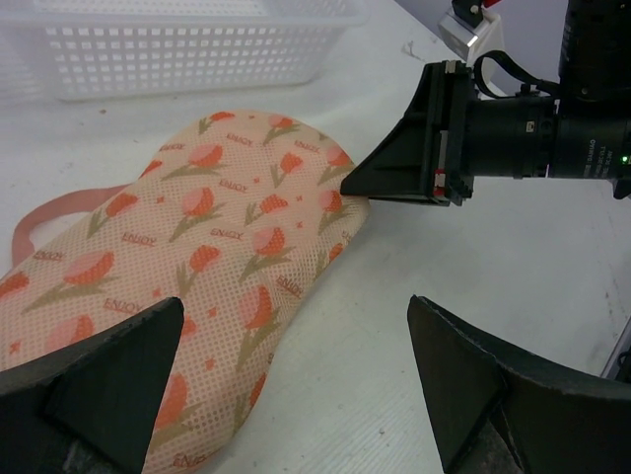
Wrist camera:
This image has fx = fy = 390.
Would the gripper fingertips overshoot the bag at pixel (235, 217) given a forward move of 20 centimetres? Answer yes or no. yes
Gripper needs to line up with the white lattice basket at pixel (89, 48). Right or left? left
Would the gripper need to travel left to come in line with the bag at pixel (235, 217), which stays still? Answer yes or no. yes
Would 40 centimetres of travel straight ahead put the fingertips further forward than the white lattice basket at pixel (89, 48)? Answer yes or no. yes
